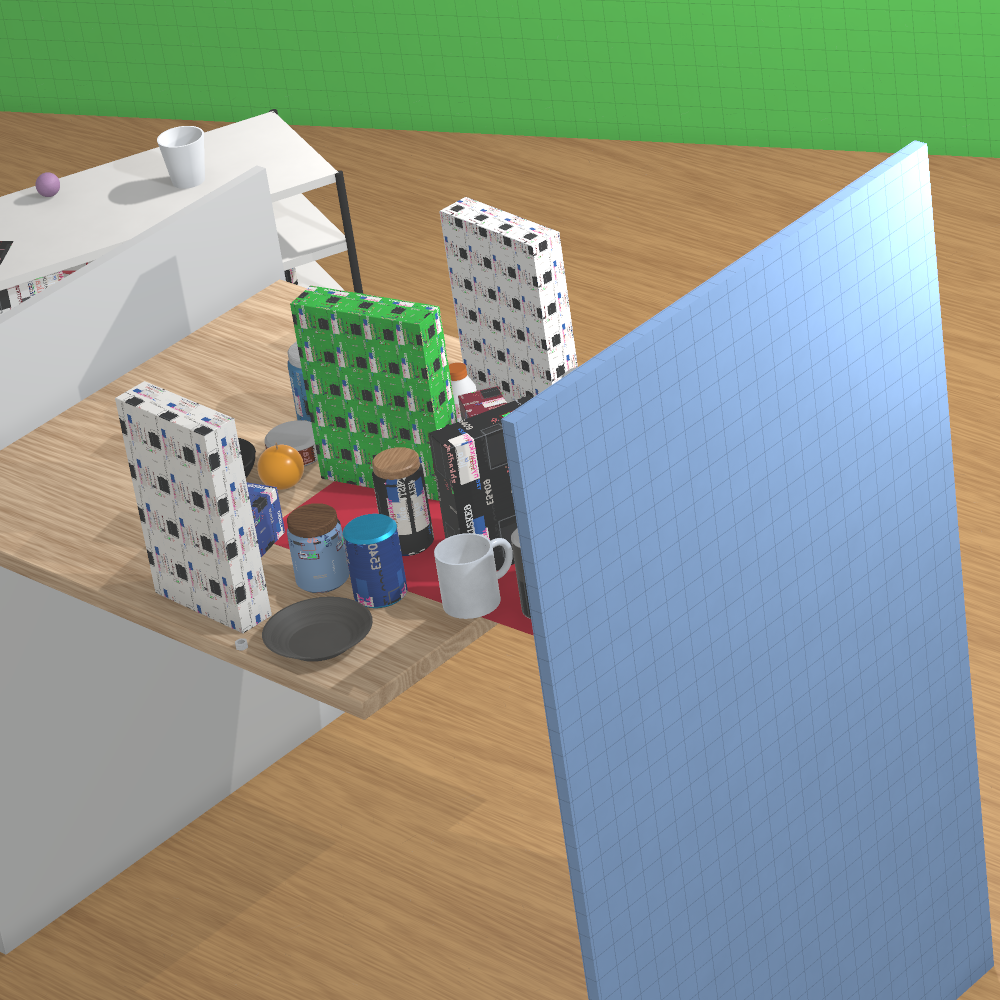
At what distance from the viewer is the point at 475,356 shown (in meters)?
5.77

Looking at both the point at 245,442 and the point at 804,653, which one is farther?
the point at 245,442

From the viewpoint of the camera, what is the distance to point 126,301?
234.21 inches

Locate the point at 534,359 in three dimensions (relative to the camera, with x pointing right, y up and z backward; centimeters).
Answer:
(5.0, 20.2, -565.9)

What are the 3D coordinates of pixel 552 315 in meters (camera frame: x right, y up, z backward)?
(0.075, 0.263, -5.610)

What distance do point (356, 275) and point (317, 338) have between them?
138.3cm

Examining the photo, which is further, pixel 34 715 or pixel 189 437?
pixel 34 715

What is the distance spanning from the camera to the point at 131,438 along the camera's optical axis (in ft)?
17.38

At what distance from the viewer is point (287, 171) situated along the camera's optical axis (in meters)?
6.81

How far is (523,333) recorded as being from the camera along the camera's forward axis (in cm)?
565.0

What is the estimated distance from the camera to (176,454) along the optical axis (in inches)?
205.97

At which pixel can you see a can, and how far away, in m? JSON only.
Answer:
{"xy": [375, 560], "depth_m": 5.288}

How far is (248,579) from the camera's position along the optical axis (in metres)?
5.30

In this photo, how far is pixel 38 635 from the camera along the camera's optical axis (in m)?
6.00

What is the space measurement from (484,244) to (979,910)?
3.955ft

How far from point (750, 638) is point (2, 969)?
158.2 centimetres

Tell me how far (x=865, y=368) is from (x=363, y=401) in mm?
773

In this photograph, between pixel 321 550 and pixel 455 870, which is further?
pixel 455 870
